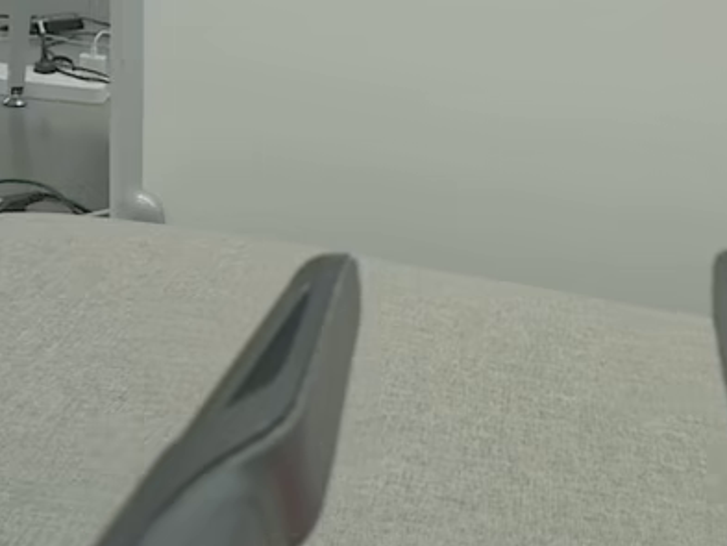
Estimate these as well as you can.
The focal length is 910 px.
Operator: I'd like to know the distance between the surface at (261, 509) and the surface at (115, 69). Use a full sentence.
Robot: As the crow flies, the surface at (261, 509) to the surface at (115, 69) is 77.4 cm.
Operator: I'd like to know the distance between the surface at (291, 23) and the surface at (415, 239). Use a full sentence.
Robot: As the crow flies, the surface at (291, 23) to the surface at (415, 239) is 20.9 cm.
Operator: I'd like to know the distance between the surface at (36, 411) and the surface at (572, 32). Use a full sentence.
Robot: As the crow flies, the surface at (36, 411) to the surface at (572, 32) is 47.5 cm.
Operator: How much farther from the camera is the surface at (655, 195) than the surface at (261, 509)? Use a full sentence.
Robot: The surface at (655, 195) is more remote from the camera than the surface at (261, 509) by 63.1 cm.
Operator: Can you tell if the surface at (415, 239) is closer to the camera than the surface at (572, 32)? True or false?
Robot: False
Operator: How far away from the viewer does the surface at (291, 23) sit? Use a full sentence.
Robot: The camera is separated from the surface at (291, 23) by 73.4 cm.
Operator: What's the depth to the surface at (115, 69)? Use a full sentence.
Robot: The estimated depth of the surface at (115, 69) from the camera is 80.2 cm.
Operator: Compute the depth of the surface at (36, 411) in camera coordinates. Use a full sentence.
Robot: Along the camera's viewing axis, the surface at (36, 411) is 37.7 cm out.
